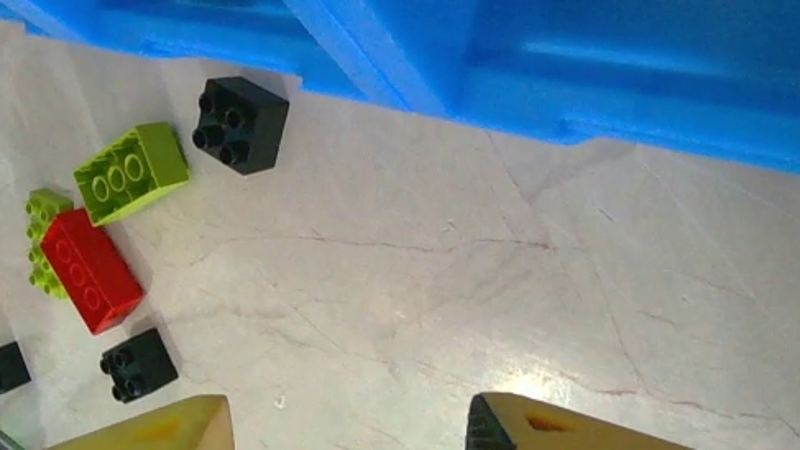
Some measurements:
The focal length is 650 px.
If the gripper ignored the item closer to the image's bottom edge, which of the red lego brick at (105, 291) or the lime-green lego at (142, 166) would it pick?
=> The lime-green lego.
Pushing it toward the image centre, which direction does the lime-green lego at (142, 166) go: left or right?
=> Right.
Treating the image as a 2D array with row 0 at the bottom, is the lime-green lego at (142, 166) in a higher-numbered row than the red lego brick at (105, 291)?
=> Yes.
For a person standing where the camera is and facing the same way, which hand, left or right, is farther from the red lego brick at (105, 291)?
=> Right.
